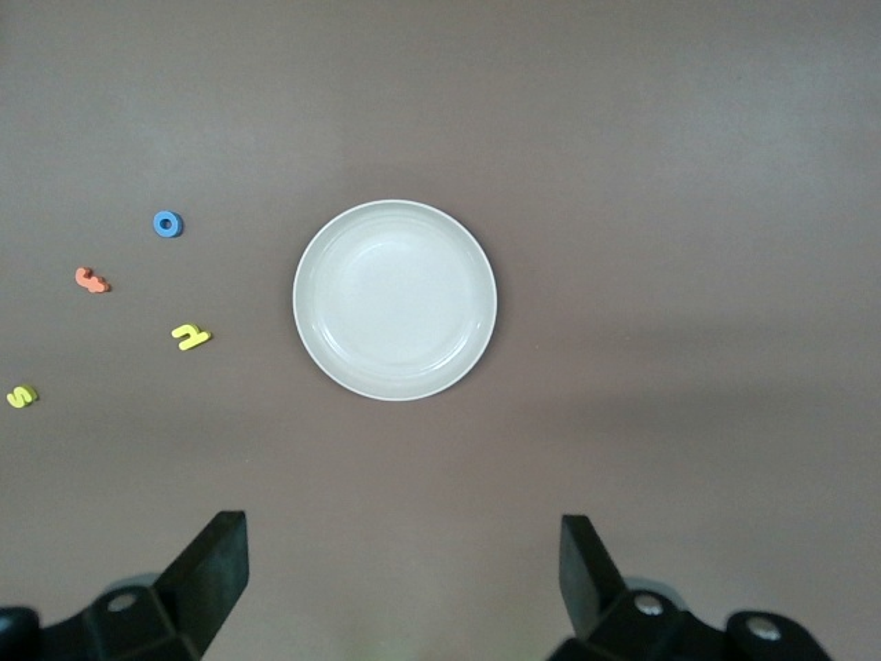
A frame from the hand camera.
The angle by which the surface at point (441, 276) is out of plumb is 87 deg.
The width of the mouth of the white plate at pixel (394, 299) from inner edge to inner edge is 0.19 m.
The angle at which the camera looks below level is 78 deg.
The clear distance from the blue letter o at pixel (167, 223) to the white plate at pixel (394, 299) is 0.12 m.
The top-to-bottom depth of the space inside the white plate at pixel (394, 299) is 0.02 m.
